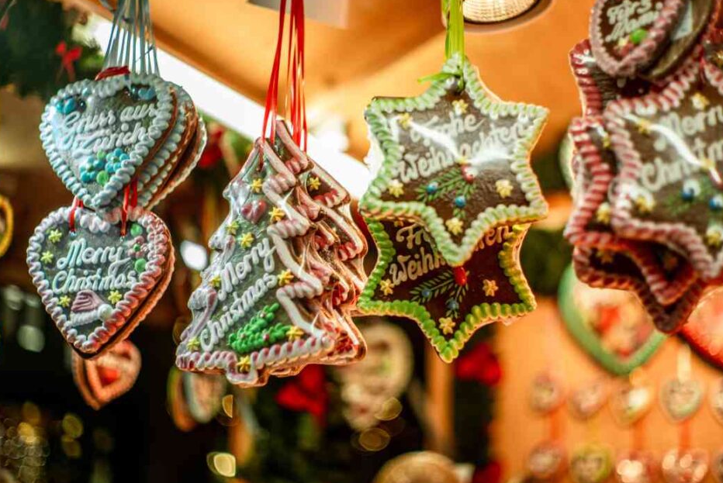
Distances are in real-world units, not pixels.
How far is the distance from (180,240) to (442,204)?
6.28 ft

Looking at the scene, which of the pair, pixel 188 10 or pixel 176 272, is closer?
pixel 188 10

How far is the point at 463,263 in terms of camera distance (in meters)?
1.21

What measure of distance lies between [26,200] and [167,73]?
1.75 feet

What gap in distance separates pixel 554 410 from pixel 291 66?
191cm

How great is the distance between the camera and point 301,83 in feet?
4.91

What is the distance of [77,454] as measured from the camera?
269 centimetres

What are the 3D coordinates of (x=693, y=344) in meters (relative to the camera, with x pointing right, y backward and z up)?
(1.23, -3.19, -0.38)

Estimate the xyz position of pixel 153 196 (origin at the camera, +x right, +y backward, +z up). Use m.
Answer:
(-0.33, -1.36, 0.07)

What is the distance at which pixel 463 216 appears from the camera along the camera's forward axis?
118 cm

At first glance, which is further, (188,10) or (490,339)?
(490,339)

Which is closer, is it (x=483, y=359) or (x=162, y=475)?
(x=162, y=475)

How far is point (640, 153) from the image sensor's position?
1.01m

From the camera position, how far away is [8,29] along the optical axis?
212 centimetres

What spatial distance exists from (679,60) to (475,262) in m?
0.42

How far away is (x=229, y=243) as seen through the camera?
1.32 metres

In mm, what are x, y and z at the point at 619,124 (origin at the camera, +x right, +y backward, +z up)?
(307, -1022, 139)

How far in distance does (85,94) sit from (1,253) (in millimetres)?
925

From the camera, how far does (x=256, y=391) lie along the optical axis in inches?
128

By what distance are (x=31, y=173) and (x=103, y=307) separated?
1259 millimetres

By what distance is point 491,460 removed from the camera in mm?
3581

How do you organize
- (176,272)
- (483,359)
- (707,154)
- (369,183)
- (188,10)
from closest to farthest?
1. (707,154)
2. (369,183)
3. (188,10)
4. (176,272)
5. (483,359)

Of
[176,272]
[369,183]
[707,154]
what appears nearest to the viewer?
[707,154]
